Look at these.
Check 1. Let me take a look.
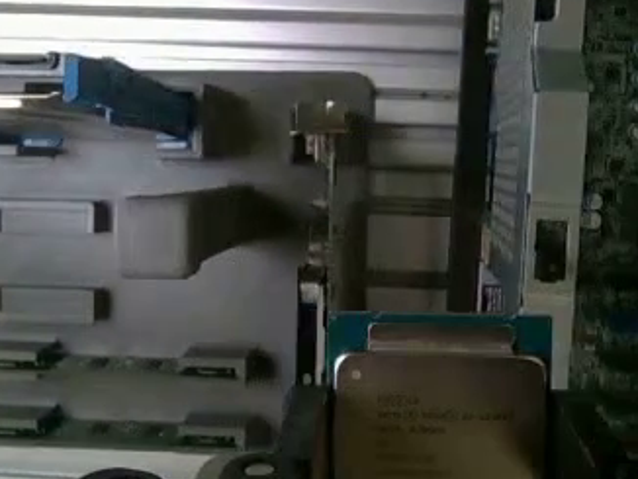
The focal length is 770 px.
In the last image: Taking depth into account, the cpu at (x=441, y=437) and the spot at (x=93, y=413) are 13.2 inches apart.
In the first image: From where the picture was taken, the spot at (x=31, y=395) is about 17.3 inches away.
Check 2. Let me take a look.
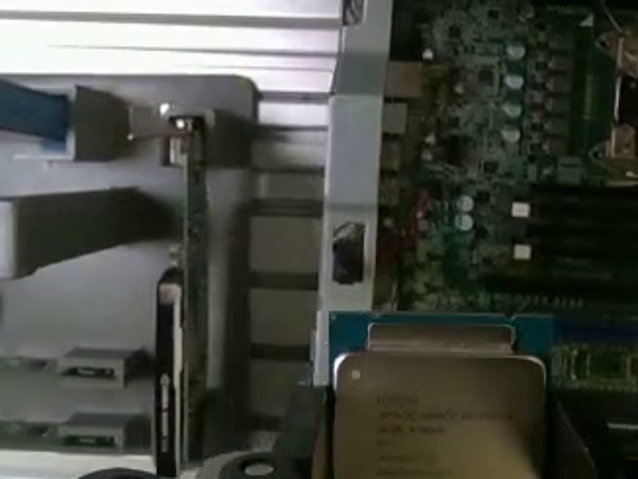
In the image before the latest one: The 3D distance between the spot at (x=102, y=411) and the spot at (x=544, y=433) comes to 13.5 inches.
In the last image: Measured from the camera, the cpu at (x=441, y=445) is 5.4 inches away.
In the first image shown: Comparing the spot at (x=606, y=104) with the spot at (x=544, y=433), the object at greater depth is the spot at (x=606, y=104).
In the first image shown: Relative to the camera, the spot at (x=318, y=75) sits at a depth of 16.0 inches.
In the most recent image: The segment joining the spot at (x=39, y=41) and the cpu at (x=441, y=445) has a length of 14.6 inches.
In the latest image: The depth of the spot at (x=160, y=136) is 16.4 inches.
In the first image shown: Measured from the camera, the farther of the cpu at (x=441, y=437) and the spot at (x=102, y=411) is the spot at (x=102, y=411).
